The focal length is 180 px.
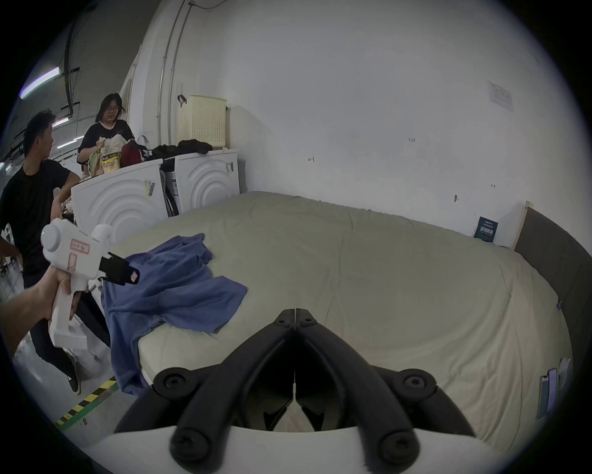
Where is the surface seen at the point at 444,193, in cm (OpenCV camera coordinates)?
(88.3, -26.2, 77.8)

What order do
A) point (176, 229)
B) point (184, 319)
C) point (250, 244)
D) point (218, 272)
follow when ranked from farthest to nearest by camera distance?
point (176, 229), point (250, 244), point (218, 272), point (184, 319)

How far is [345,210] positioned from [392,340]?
0.755 metres

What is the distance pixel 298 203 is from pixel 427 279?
768 millimetres

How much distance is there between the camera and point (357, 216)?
0.845 meters

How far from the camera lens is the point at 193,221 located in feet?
2.430

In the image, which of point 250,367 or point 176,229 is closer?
point 250,367

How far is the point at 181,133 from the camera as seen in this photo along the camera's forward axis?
3.481 feet

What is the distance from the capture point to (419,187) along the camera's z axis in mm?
851

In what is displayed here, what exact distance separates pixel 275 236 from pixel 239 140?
47.62 inches

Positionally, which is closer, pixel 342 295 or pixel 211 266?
pixel 342 295

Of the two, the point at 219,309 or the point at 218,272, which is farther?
the point at 218,272

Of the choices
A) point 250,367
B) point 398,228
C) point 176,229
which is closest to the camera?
point 250,367

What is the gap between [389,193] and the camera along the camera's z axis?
96.0 cm

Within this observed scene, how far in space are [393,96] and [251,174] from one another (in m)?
1.231

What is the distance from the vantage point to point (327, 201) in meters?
1.185

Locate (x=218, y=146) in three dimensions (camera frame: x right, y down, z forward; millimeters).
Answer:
(-661, -773, 1275)

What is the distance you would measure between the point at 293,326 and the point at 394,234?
0.710m

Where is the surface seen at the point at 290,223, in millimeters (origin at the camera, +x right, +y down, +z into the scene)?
(-23, -56, 730)

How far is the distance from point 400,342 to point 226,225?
27.80 inches

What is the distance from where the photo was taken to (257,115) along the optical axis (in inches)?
46.11

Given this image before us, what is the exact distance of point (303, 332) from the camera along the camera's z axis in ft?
0.264

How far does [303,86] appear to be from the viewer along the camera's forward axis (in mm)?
915
